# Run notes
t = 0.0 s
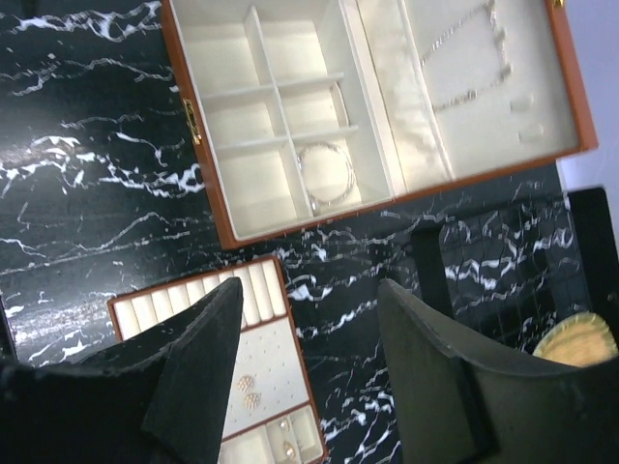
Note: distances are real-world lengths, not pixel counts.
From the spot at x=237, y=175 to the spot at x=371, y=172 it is 141 mm.
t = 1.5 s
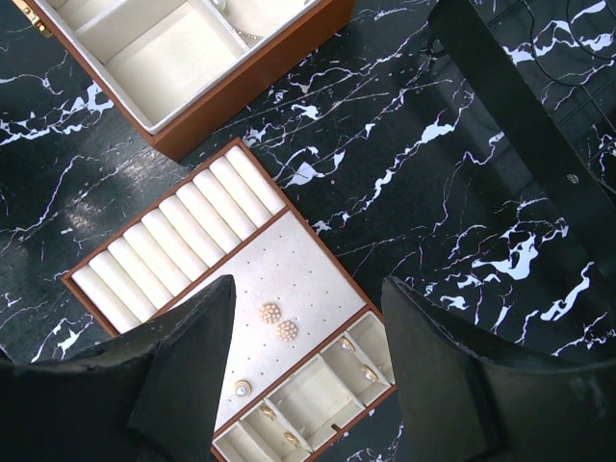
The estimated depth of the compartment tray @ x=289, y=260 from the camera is 267 mm.
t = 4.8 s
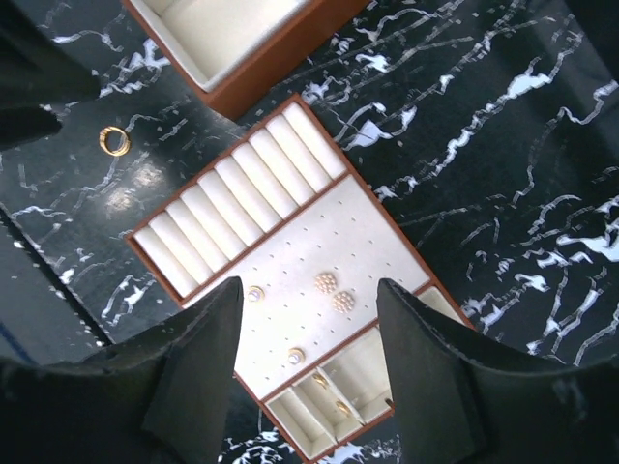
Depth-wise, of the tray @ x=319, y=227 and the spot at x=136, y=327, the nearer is the tray @ x=319, y=227.
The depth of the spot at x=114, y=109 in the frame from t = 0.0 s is 350 mm.
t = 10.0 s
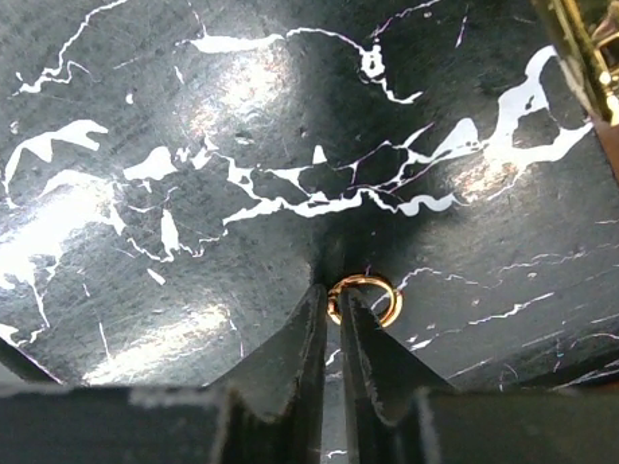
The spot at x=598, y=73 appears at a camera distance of 56 mm.
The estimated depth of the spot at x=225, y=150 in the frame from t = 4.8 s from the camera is 273 mm.
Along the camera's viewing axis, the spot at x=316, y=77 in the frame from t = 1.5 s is 290 mm out.
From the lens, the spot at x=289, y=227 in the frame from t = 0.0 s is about 343 mm away.
